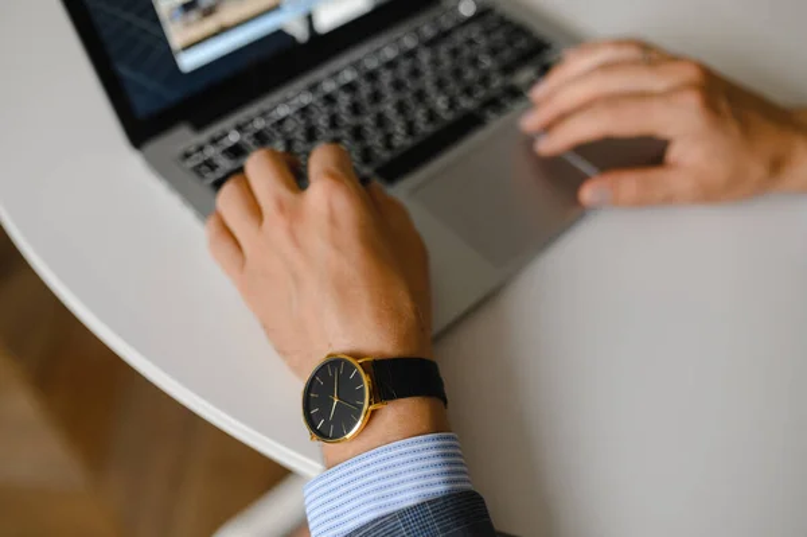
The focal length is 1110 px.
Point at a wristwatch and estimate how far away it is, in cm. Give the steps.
Position in the image: (362, 392)
Endpoints: (303, 411), (437, 368)
Span in the image = sqrt((437 - 303)^2 + (411 - 368)^2) = 141 px
Physical span ≈ 6.6 cm
Distance from the camera = focal length * physical span / span in the image = 1110 * 6.6 / 141 = 52.0 cm
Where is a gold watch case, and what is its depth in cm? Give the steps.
Position in the image: (367, 399)
Endpoints: (327, 443), (366, 358)
Span in the image = sqrt((366 - 327)^2 + (443 - 358)^2) = 94 px
Physical span ≈ 4.3 cm
Distance from the camera = focal length * physical span / span in the image = 1110 * 4.3 / 94 = 50.8 cm
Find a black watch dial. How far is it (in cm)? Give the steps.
Position in the image: (335, 400)
Endpoints: (328, 440), (342, 358)
Span in the image = sqrt((342 - 328)^2 + (440 - 358)^2) = 83 px
Physical span ≈ 3.9 cm
Distance from the camera = focal length * physical span / span in the image = 1110 * 3.9 / 83 = 52.2 cm
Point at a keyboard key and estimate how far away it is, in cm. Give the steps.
Position in the image: (428, 148)
Endpoints: (379, 176), (478, 117)
Span in the image = sqrt((478 - 379)^2 + (176 - 117)^2) = 115 px
Physical span ≈ 6.6 cm
Distance from the camera = focal length * physical span / span in the image = 1110 * 6.6 / 115 = 63.7 cm
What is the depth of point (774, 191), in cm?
62.1
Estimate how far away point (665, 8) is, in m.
0.728
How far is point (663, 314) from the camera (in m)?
0.575
